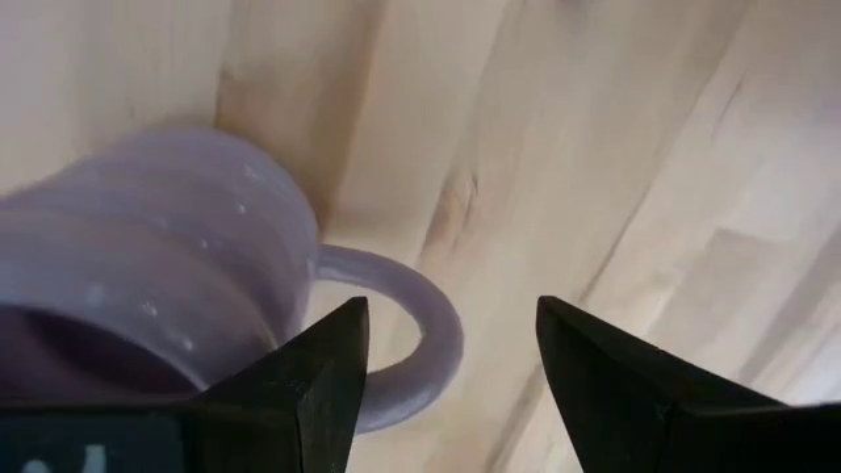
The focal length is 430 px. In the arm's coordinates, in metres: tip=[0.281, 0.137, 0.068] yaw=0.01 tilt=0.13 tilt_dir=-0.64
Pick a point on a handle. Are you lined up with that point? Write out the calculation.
Handle: at (398, 281)
Going straight down, the gripper lands at: (422, 197)
Offset right in the picture ≈ -0.012 m
Offset up in the picture ≈ -0.021 m
Picture right, in the arm's axes = (cos(yaw), sin(yaw)) = (cos(0.01), sin(0.01)) = (1.000, 0.010)
Picture up, in the arm's axes = (-sin(yaw), cos(yaw)) = (-0.010, 1.000)
Move = offset right * picture right + offset up * picture up = -0.012 * (1.000, 0.010) + (-0.021) * (-0.010, 1.000) = (-0.012, -0.021) m
Goal = tip + move = (0.281, 0.137) + (-0.012, -0.021) = (0.269, 0.116) m
Distance to move = sqrt((-0.012)^2 + (-0.021)^2) = 0.024 m
Lined up (within 0.02 m)? 0.024 >= 0.02, so no
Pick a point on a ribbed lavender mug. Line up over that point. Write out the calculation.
Ribbed lavender mug: at (164, 258)
Going straight down, the gripper lands at: (422, 197)
Offset right in the picture ≈ -0.067 m
Offset up in the picture ≈ 0.018 m (measured parallel to the ground, though from here the point appears below the landing spot)
Picture right, in the arm's axes = (cos(yaw), sin(yaw)) = (cos(0.01), sin(0.01)) = (1.000, 0.010)
Picture up, in the arm's axes = (-sin(yaw), cos(yaw)) = (-0.010, 1.000)
Move = offset right * picture right + offset up * picture up = -0.067 * (1.000, 0.010) + 0.018 * (-0.010, 1.000) = (-0.067, 0.017) m
Goal = tip + move = (0.281, 0.137) + (-0.067, 0.017) = (0.214, 0.154) m
Distance to move = sqrt((-0.067)^2 + 0.017^2) = 0.069 m
Lined up to begin with (within 0.02 m)? 0.069 >= 0.02, so no
